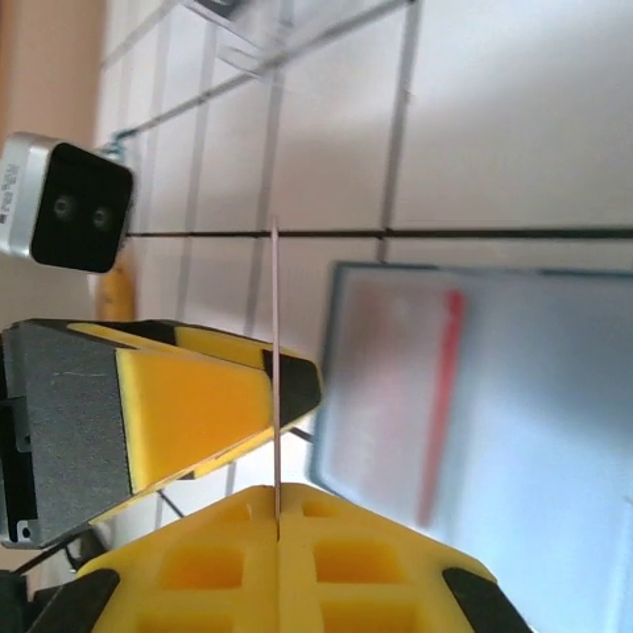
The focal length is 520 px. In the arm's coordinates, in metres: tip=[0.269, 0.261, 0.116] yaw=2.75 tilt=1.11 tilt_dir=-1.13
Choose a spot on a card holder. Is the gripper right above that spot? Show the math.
Card holder: pixel (504, 450)
Where the gripper would land: (548, 477)
Gap right in the picture ≈ -0.015 m
Gap up in the picture ≈ 0.007 m
Picture right, in the arm's axes = (cos(yaw), sin(yaw)) = (cos(2.75), sin(2.75)) = (-0.924, 0.382)
Picture up, in the arm's axes = (-sin(yaw), cos(yaw)) = (-0.382, -0.924)
Move = gap right × picture right + gap up × picture up = -0.015 × (-0.924, 0.382) + 0.007 × (-0.382, -0.924) = (0.011, -0.012) m
New position = tip + move = (0.269, 0.261) + (0.011, -0.012) = (0.280, 0.249) m
Length of the move = √(0.011² + (-0.012)²) = 0.016 m
Lined up (within 0.02 m)? 0.016 < 0.02, so yes
